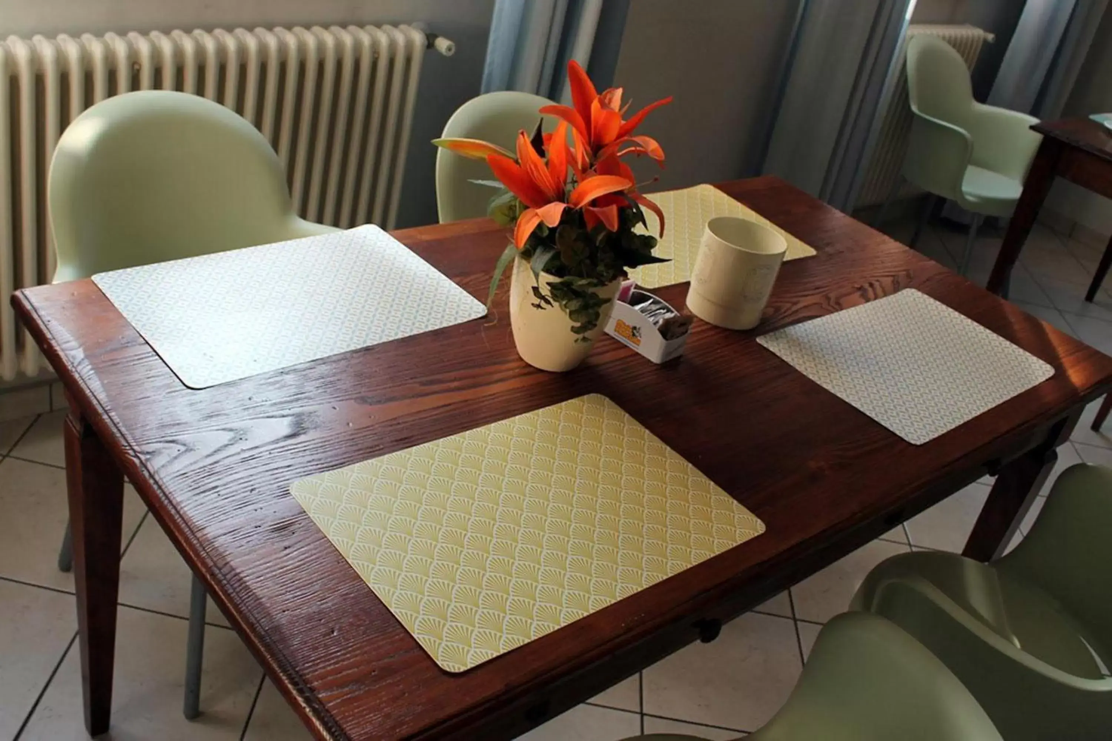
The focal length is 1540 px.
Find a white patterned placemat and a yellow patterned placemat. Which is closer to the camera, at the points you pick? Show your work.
White patterned placemat: at (283, 305), depth ≈ 177.9 cm
Yellow patterned placemat: at (520, 524), depth ≈ 154.3 cm
Compare the depths: 154.3 < 177.9
Closer to the camera: yellow patterned placemat
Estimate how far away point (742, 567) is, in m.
1.556
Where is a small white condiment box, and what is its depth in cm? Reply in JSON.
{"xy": [643, 332], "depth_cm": 184.4}
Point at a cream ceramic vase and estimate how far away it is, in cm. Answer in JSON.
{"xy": [549, 322], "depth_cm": 172.2}
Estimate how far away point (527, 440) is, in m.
1.656
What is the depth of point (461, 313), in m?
1.844
